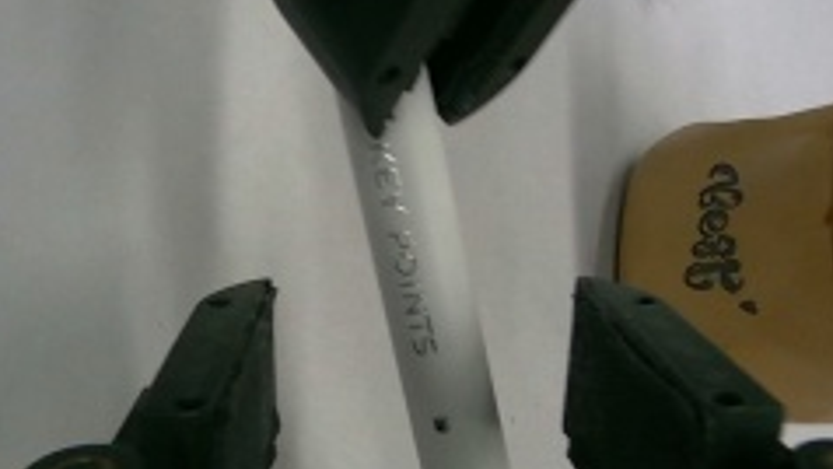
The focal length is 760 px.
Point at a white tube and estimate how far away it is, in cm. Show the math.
Position in the image: (404, 187)
Endpoints: (411, 408), (490, 391)
Size in the image = √((490 - 411)² + (408 - 391)²) = 81 px
Physical size ≈ 1.1 cm
Depth = focal length · physical size / size in the image = 760 · 1.1 / 81 = 10.3 cm
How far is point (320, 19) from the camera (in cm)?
8.7
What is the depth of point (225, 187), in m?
0.147
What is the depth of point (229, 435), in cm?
7.1
